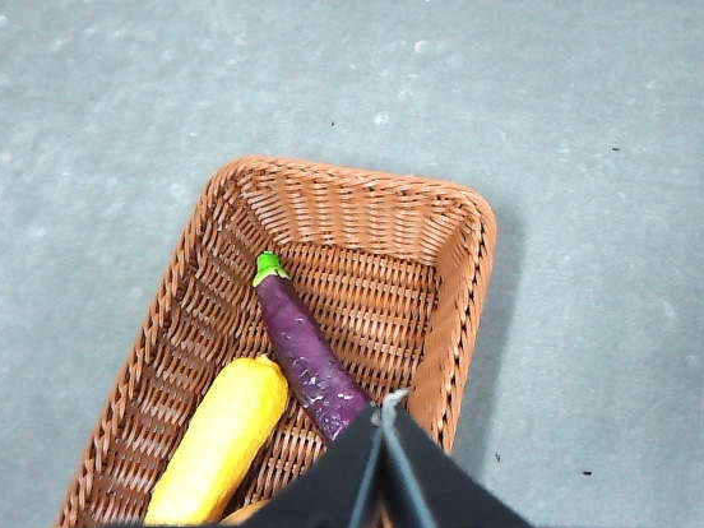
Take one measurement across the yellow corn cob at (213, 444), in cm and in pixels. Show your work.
True size ≈ 3.9 cm
Opposite edges: (187, 429), (248, 466)
Size in the image = √((248 − 187)² + (466 − 429)²) = 71 px
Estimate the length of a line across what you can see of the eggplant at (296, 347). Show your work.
True size ≈ 3.2 cm
Opposite edges: (277, 360), (321, 331)
Size in the image = √((321 − 277)² + (360 − 331)²) = 53 px
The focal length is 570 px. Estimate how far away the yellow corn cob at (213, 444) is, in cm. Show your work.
Depth = focal length × true size ÷ size in the image = 570 × 3.9 ÷ 71 = 31.3 cm
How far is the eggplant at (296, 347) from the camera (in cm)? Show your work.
Depth = focal length × true size ÷ size in the image = 570 × 3.2 ÷ 53 = 34.4 cm
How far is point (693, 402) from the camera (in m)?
0.358
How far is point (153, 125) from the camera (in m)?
0.490
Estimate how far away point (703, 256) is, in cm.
39.6
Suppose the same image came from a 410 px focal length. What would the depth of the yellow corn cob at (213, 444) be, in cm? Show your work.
Depth = focal length × true size ÷ size in the image = 410 × 3.9 ÷ 71 = 22.5 cm
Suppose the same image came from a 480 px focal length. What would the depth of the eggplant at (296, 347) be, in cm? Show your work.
Depth = focal length × true size ÷ size in the image = 480 × 3.2 ÷ 53 = 29.0 cm
